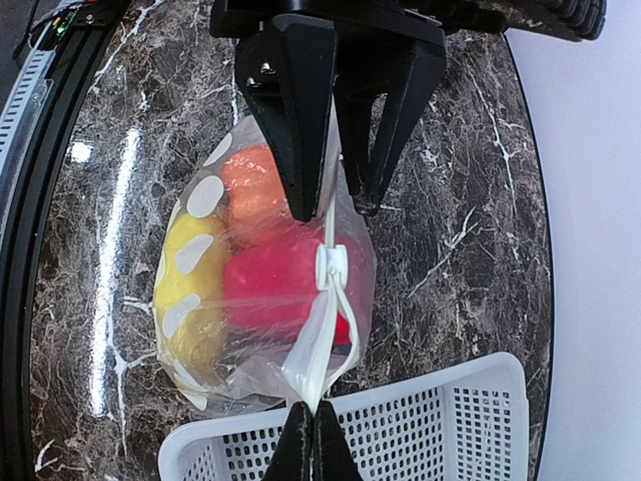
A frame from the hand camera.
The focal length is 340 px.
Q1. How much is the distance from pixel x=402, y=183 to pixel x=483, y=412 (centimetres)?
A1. Estimated: 29.3 centimetres.

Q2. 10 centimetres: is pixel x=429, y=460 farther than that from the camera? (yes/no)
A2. yes

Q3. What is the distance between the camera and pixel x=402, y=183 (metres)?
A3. Approximately 0.418 metres.

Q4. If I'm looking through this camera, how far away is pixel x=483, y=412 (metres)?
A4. Approximately 0.320 metres.

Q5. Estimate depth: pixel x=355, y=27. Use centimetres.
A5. 10.6 centimetres or so.

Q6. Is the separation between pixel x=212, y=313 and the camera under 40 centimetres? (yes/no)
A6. yes

